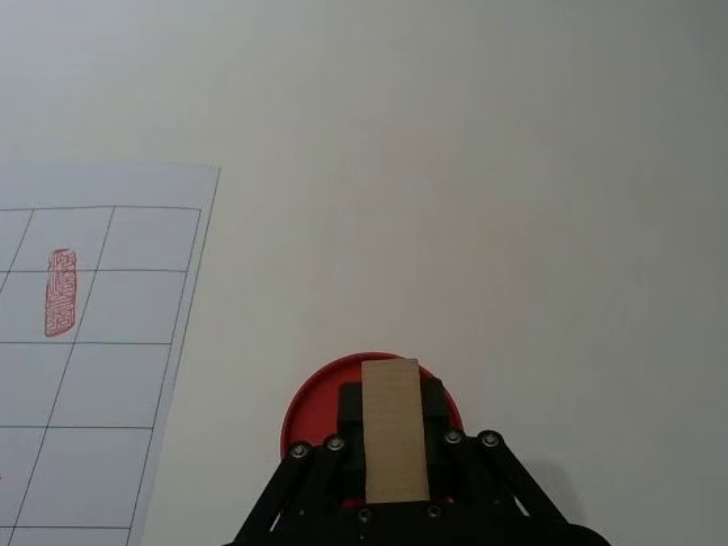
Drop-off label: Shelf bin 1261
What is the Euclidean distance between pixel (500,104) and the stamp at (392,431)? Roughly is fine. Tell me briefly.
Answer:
It comes to 191 mm.
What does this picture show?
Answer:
A black gripper holds a tan rectangular block over a round red object, with a sheet of grid-lined paper bearing a red stamped mark to the left.
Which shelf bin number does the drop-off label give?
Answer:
The label gives shelf bin 1261.
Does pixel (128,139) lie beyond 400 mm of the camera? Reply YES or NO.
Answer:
NO
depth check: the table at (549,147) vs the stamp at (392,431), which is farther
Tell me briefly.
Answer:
My answer is the table.
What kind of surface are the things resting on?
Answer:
A plain, pale tabletop
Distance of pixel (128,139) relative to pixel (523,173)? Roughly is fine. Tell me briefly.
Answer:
Estimated: 200 mm.
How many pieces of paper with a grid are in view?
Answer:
One
